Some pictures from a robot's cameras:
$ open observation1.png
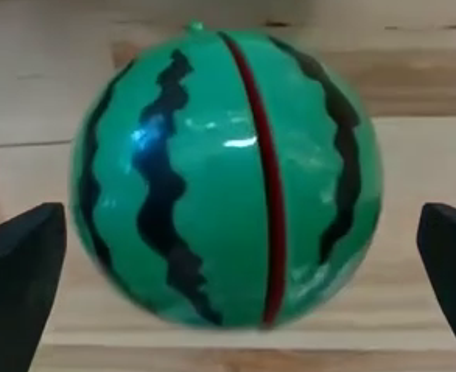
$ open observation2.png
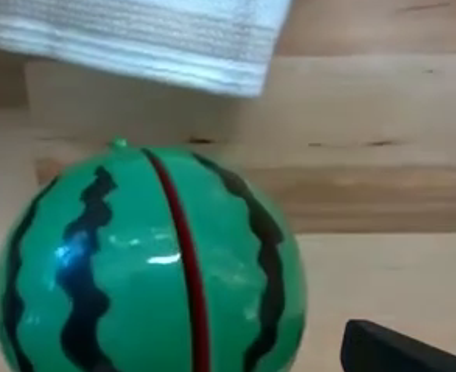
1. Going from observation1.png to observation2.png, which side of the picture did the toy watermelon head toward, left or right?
left
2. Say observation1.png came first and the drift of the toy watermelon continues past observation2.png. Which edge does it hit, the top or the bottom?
the bottom
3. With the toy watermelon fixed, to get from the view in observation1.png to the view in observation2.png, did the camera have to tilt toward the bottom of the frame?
no
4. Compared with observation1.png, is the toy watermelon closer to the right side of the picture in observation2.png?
no
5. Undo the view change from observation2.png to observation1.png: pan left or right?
right
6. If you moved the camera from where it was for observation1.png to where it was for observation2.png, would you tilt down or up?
up
